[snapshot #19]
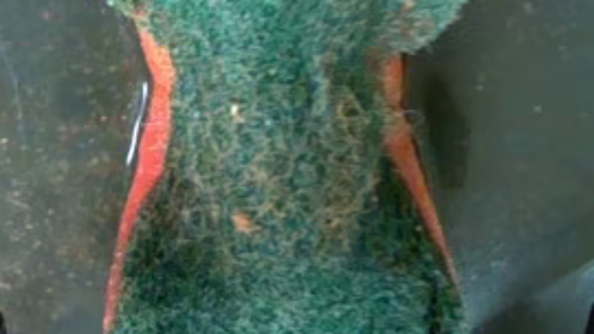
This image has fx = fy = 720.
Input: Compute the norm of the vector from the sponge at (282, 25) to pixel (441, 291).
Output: 41 mm
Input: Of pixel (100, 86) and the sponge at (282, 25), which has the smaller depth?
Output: the sponge at (282, 25)
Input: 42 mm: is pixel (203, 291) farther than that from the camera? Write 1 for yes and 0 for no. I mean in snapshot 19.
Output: 1
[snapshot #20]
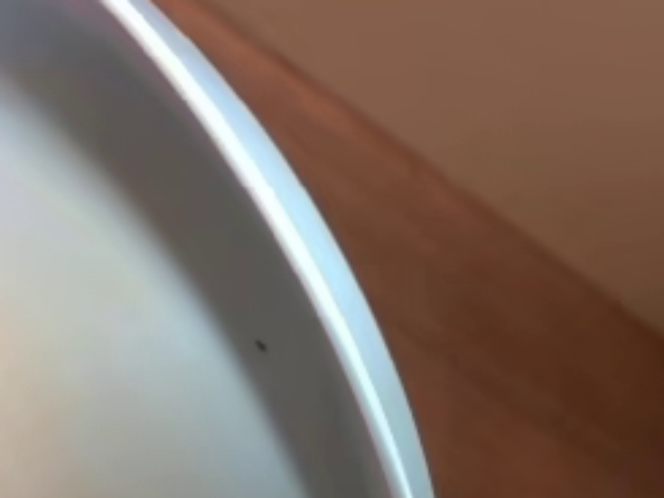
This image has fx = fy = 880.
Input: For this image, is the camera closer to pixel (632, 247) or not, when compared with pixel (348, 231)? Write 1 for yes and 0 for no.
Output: 0
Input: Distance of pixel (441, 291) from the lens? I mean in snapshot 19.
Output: 93 mm
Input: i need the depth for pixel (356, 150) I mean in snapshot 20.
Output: 487 mm
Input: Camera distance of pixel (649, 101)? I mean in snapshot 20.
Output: 451 mm
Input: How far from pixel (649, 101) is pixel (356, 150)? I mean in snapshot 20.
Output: 158 mm
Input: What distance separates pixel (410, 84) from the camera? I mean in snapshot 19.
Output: 114 mm
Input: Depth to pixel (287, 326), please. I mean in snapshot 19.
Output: 92 mm
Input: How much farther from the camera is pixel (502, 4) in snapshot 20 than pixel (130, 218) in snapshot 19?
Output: 311 mm
